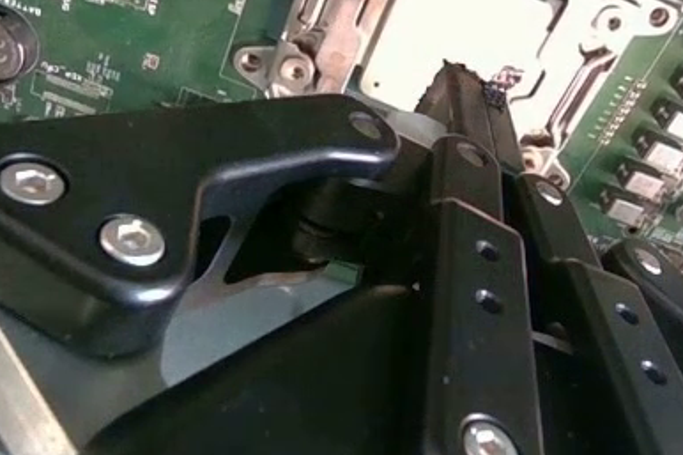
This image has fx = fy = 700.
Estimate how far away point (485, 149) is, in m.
0.127
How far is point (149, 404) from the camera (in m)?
0.064
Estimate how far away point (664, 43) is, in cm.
18.8
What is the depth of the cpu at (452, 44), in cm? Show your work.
Actual span ≈ 4.3 cm
Edges: (384, 14), (533, 80)
Span in the image = √((533 - 384)² + (80 - 14)²) = 163 px
Distance from the camera = focal length × actual span / span in the image = 700 × 4.3 / 163 = 18.5 cm
